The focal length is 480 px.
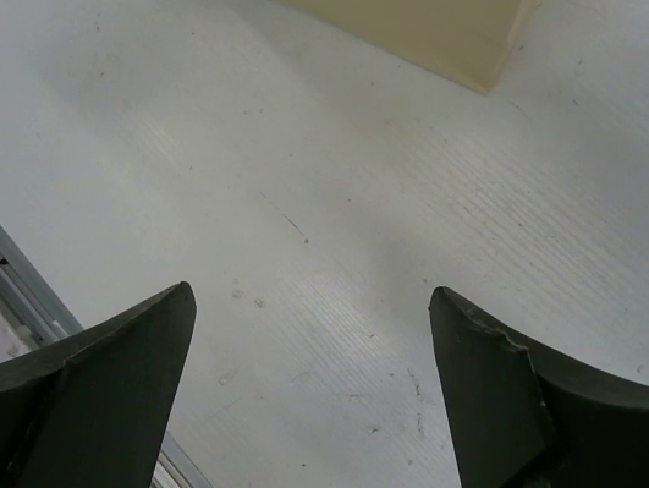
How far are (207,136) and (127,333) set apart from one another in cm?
22.0

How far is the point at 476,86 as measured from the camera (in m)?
0.25

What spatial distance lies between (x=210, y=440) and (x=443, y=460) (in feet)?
0.47

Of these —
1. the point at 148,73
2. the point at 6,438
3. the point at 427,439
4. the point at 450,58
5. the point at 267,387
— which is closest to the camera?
the point at 6,438

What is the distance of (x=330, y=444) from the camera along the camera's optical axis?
279mm

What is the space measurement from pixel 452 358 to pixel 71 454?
0.09 metres

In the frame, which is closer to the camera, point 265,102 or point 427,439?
point 427,439

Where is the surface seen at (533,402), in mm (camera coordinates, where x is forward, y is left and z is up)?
(75, -33, -25)

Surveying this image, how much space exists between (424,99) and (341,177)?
6.4cm

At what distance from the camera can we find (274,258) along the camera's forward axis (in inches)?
11.38

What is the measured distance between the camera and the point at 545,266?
248 millimetres

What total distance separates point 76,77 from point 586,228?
33.5cm

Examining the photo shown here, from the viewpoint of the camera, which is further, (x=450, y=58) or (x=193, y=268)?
(x=193, y=268)

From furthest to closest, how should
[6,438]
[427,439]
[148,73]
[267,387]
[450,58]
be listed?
[148,73] > [267,387] > [427,439] > [450,58] > [6,438]

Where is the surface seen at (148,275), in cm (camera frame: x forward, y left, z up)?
(31.3, 11.5, -2.1)

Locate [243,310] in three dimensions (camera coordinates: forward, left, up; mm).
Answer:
(294, 49, -40)

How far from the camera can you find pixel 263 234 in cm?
29.1

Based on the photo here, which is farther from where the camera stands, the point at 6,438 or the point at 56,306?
the point at 56,306

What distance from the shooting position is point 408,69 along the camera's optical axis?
0.27m

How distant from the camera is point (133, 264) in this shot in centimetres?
31.6

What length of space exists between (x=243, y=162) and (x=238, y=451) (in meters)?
0.18

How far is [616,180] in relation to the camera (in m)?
0.24

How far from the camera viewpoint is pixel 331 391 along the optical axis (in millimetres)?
279
